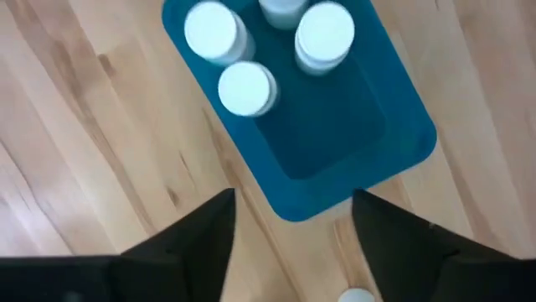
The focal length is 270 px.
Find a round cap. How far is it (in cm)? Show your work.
Position in the image: (327, 28)
Edges: (302, 19), (351, 43)
Size in the image = √((351 − 302)² + (43 − 19)²) = 55 px
True size ≈ 3.4 cm
Distance = focal length × true size ÷ size in the image = 270 × 3.4 ÷ 55 = 16.7 cm
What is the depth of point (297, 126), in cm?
25.3
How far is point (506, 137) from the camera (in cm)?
23.9
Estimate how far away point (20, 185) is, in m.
0.291
